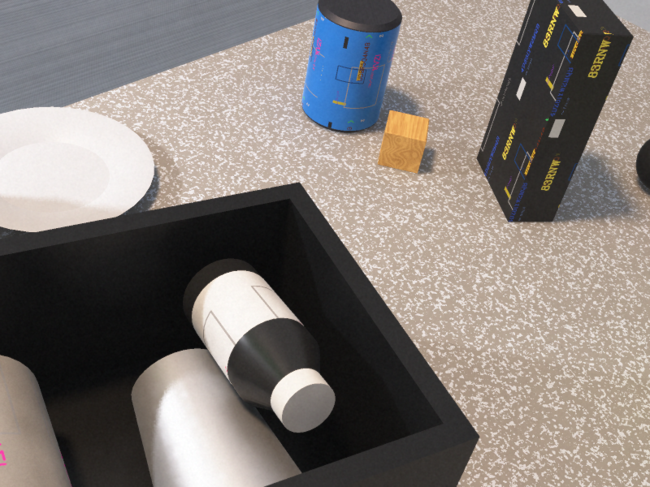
Which is nearest the camera out of the box at (550,103) and the bottle at (258,343)?
bottle

Which is nearest the camera out of the spot at pixel (213,278) and the plate at (68,168)?
spot at pixel (213,278)

Which is nearest the camera out of the spot at pixel (24,237) and the can at (350,62)?
spot at pixel (24,237)

Which is nearest the camera out of the spot at pixel (450,351) and the spot at pixel (76,463)?
spot at pixel (76,463)

